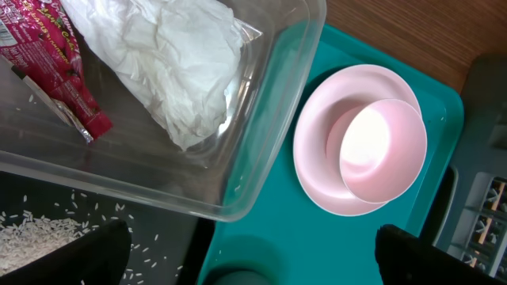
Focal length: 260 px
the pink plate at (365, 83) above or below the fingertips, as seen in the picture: Above
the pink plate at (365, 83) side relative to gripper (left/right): Right
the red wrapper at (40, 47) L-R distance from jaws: Left 16.2 centimetres
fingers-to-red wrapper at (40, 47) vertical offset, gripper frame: Up 5.2 centimetres
